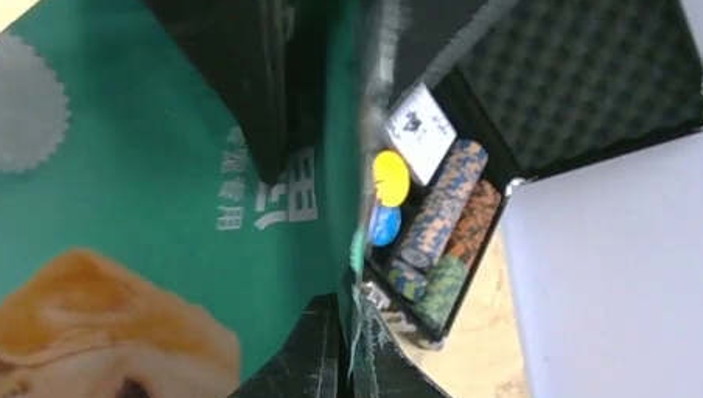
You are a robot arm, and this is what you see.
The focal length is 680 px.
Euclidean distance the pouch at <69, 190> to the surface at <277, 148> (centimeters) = 6
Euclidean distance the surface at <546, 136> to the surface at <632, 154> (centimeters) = 9
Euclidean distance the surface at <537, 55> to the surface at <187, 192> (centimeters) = 53
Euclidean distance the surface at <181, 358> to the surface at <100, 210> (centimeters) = 4
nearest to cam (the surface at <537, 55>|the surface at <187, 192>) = surface at <187, 192>
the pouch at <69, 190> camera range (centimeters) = 17
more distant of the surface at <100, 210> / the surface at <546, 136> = surface at <546, 136>
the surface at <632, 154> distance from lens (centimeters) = 69
